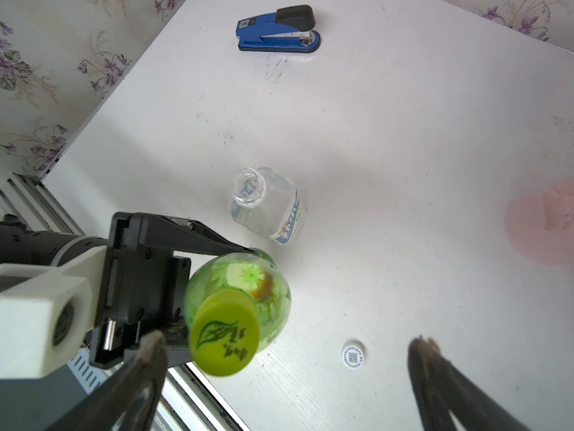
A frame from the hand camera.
How much farther pixel (31,132) is than pixel (167,417) from the camera: 5.4 inches.
Pixel (383,287) has a depth from the camera of 13.8 inches.
The estimated depth of pixel (164,267) from the camera is 7.5 inches.
Pixel (365,147) is at a depth of 15.5 inches.
Taking depth into account, pixel (452,241) and pixel (31,132) are 32.3 inches apart.
Pixel (452,241) lies at roughly 13.7 inches from the camera.
From the look of it, pixel (493,121) is 14.6 inches from the camera.
